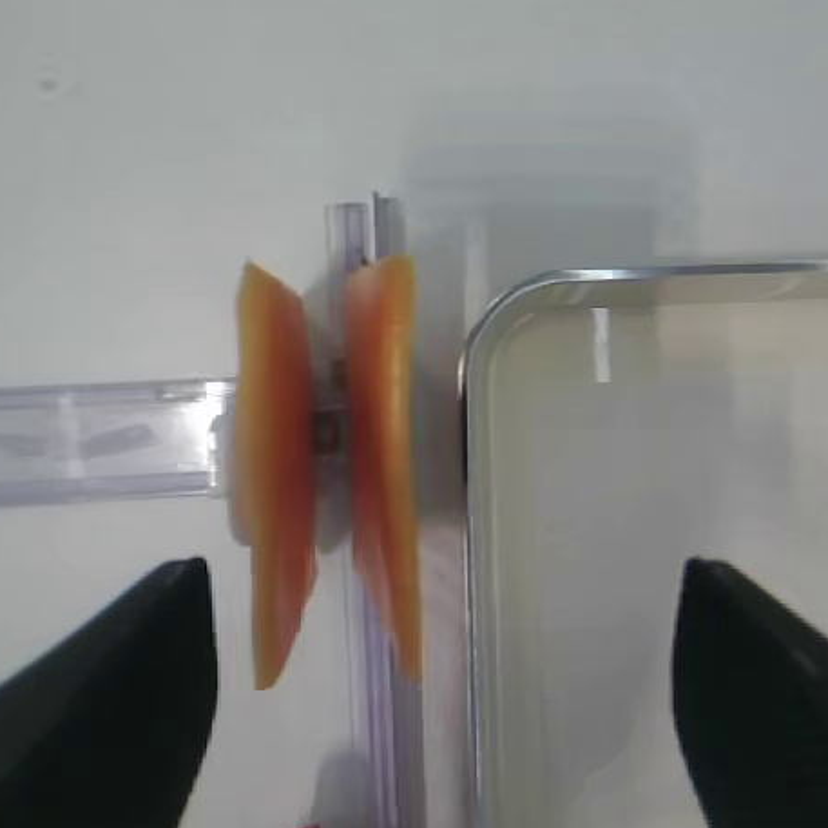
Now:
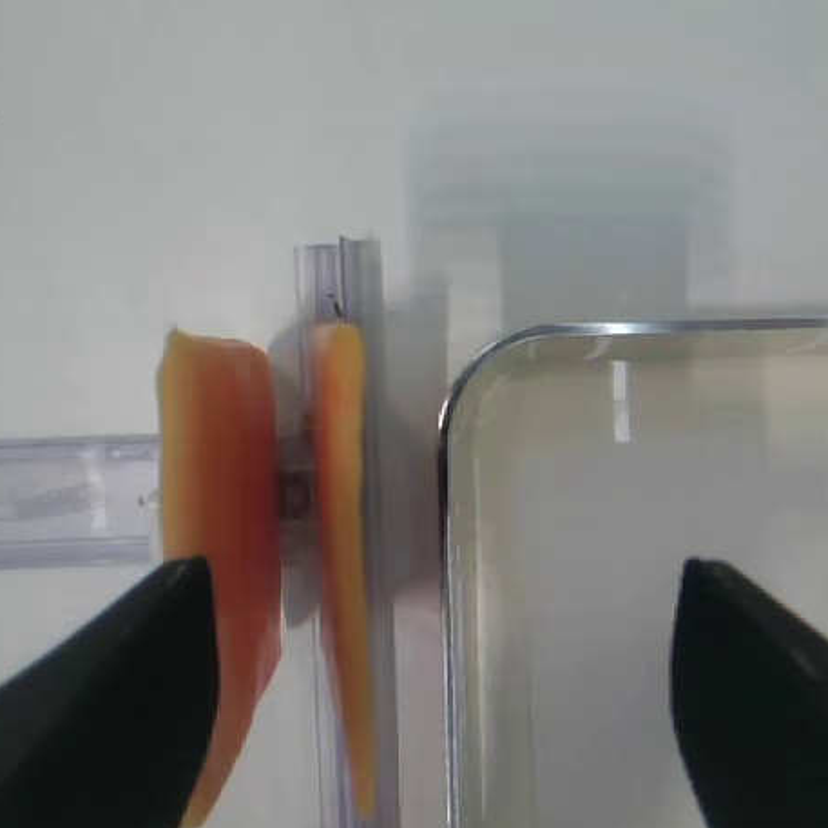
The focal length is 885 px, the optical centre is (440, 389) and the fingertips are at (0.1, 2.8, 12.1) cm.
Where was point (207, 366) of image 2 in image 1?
[274, 301]
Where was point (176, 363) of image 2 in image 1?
[253, 292]
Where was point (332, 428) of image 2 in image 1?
[382, 359]
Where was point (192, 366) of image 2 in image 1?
[265, 298]
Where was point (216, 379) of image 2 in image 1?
[280, 314]
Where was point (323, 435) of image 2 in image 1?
[366, 370]
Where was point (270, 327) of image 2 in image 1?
[304, 279]
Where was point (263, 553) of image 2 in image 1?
[306, 483]
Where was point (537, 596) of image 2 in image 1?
[544, 526]
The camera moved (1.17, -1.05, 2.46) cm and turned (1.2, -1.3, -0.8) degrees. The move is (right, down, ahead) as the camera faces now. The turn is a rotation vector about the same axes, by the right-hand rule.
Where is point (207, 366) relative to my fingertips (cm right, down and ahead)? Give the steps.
Same point in image 1: (274, 301)
Lens distortion: small
With the camera's turn undone = (274, 301) rotated by (-1.2, 1.3, 0.8) degrees = (296, 318)
Shift in x = 296 - 207 = 89 px
Pixels from centre = 296 - 440 = -144 px
Depth = (focal length * move right - pixels from centre * move ahead) / shift = (885 * 1.17 - (-144) * 2.46) / 89 = (1035.45 - (-354.24)) / 89 = 1389.69 / 89 = 15.6 cm
Right of the camera = (x - centre x) * depth / focal length = (207 - 440) * 15.6 / 885 = -4.1 cm
Down from the camera = (y - centre y) * depth / focal length = (366 - 389) * 15.6 / 885 = -0.4 cm
From the fingertips = (right, down, depth) - fingertips = (-4.1, -0.4, 15.6) - (0.1, 2.8, 12.1) = (-4.2, -3.2, 3.5) cm
Would closing now pinch that exact spot? no
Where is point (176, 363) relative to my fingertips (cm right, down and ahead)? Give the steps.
Same point in image 1: (253, 292)
Lens distortion: small
With the camera's turn undone = (253, 292) rotated by (-1.2, 1.3, 0.8) degrees = (275, 309)
Shift in x = 275 - 176 = 99 px
Pixels from centre = 275 - 440 = -165 px
Depth = (focal length * move right - pixels from centre * move ahead) / shift = (885 * 1.17 - (-165) * 2.46) / 99 = (1035.45 - (-405.9)) / 99 = 1441.35 / 99 = 14.6 cm
Right of the camera = (x - centre x) * depth / focal length = (176 - 440) * 14.6 / 885 = -4.4 cm
Down from the camera = (y - centre y) * depth / focal length = (363 - 389) * 14.6 / 885 = -0.4 cm
From the fingertips = (right, down, depth) - fingertips = (-4.4, -0.4, 14.6) - (0.1, 2.8, 12.1) = (-4.5, -3.2, 2.5) cm
Would closing now pinch that exact spot? no
